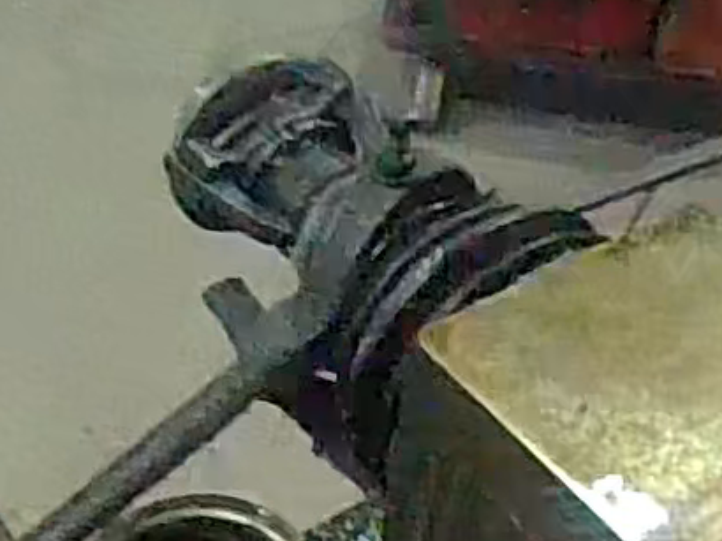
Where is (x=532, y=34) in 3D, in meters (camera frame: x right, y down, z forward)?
(0.319, -0.440, 2.246)

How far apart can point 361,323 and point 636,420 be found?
0.144 meters

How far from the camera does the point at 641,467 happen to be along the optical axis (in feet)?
1.277

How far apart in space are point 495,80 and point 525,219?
5.938 feet

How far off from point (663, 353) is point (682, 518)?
0.082m

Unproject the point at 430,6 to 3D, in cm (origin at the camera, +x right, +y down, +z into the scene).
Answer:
(13.2, -50.7, 230.3)

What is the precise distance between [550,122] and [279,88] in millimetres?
1725

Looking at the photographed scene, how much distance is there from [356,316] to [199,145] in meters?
0.134

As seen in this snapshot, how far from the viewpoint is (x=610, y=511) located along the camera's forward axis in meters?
0.371

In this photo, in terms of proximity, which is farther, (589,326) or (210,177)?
(210,177)

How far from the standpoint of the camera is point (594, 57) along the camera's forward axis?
2208 millimetres

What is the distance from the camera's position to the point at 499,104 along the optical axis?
230.2 cm

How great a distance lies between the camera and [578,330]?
1.452ft

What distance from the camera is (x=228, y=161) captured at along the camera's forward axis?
584 mm

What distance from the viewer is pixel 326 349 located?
529 mm

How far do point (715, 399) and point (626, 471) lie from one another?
0.054 metres

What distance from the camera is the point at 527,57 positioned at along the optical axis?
225.7 centimetres

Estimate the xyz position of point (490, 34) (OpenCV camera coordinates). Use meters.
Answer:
(0.244, -0.447, 2.275)

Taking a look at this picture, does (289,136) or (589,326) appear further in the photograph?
(289,136)

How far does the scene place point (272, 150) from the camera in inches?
23.27
